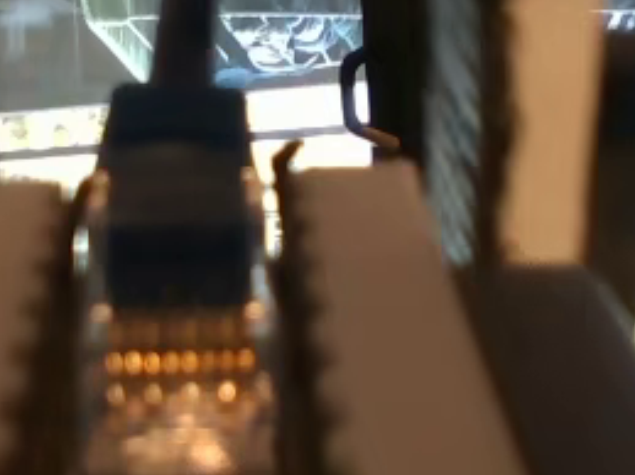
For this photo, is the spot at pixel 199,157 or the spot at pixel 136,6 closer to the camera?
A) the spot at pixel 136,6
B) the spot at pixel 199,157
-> B
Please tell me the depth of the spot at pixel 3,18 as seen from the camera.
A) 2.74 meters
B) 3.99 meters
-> A
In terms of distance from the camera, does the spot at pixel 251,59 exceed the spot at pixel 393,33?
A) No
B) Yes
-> B
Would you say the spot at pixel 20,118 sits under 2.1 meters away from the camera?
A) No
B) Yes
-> A
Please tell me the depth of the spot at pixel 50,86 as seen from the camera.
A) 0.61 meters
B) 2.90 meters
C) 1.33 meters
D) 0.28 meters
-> B
